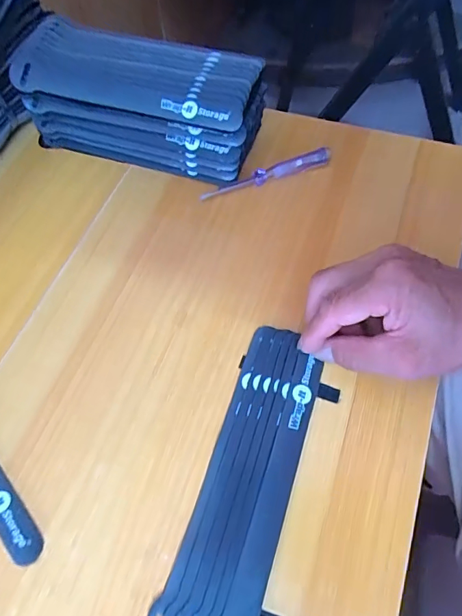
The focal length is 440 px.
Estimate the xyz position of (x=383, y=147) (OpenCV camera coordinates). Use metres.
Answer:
(0.148, -0.156, 0.428)

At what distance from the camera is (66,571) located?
257mm

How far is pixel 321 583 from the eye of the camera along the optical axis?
0.827 feet

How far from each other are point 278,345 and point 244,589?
15.0 centimetres

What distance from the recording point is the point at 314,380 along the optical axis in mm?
302

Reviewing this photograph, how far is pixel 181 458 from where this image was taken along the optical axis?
28.4 centimetres

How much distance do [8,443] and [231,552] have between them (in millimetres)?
164

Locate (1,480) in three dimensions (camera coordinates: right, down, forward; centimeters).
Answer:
(-14.9, 11.2, 28.3)

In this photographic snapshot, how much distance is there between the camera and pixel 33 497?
278 mm

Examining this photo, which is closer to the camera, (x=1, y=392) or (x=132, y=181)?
(x=1, y=392)

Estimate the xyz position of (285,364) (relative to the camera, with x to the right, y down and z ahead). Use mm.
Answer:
(38, 39, 305)

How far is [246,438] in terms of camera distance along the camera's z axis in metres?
0.286

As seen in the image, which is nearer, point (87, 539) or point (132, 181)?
point (87, 539)

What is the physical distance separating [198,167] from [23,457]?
0.264m

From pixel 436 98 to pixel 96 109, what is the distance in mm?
897

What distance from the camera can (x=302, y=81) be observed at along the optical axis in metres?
1.079

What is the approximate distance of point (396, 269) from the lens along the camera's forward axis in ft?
0.816

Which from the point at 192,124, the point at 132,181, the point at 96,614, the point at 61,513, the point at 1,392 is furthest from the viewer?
the point at 132,181

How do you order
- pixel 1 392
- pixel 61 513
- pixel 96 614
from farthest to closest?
pixel 1 392 → pixel 61 513 → pixel 96 614

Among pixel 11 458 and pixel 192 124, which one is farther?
pixel 192 124

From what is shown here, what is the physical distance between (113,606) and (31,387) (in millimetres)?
151

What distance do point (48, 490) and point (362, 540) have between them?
198mm

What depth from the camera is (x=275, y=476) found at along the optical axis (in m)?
0.273
